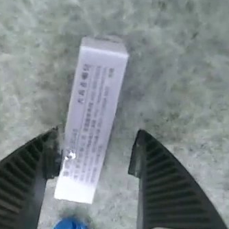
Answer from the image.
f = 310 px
[request] The white box at column 97, row 103, length end to end?
A) 0.03 meters
B) 0.07 meters
[reply] B
[request] Need depth of the white box at column 97, row 103 from the camera.
A) 0.11 meters
B) 0.06 meters
[reply] A
